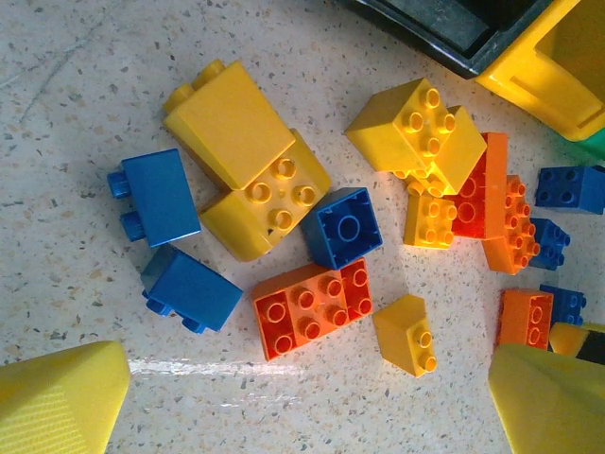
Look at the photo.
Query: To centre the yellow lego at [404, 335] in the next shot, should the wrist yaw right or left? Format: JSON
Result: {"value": "right"}
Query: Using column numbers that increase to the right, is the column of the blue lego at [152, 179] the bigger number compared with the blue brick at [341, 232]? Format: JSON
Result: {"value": "no"}
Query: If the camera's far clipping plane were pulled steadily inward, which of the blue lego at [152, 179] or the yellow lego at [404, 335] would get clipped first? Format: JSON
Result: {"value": "the yellow lego"}
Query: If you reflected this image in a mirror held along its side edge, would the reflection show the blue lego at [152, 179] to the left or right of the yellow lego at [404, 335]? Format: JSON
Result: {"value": "right"}
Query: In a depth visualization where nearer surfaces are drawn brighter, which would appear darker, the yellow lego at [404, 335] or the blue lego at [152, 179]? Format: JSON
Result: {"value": "the yellow lego"}
